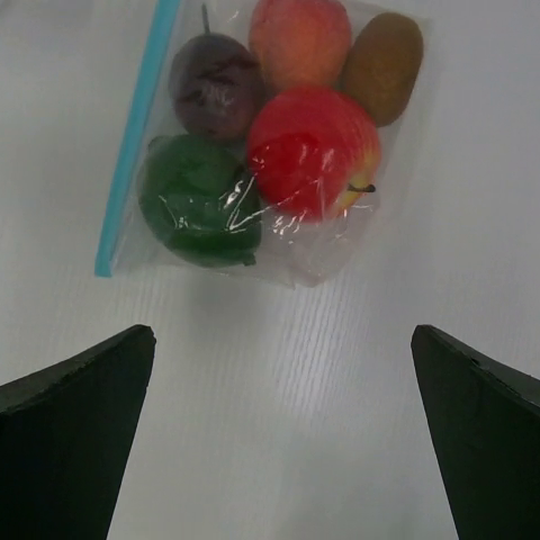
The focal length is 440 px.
<question>In the camera's view, which way would the teal strip need to slide to line up with the red fruit @ (313, 141): right or left?</question>
<answer>right</answer>
<question>In a left-right flipped copy of this image, is the gripper to the right or left of the green fruit @ (198, 196)?</question>
<answer>left</answer>
<question>The arm nudges the teal strip directly toward the green fruit @ (198, 196). In which image direction does the teal strip move, left or right?</question>
<answer>right</answer>
<question>To carry the dark maroon fruit @ (216, 78) over to the red fruit @ (313, 141), should the arm head toward the right side of the frame?</question>
<answer>yes</answer>
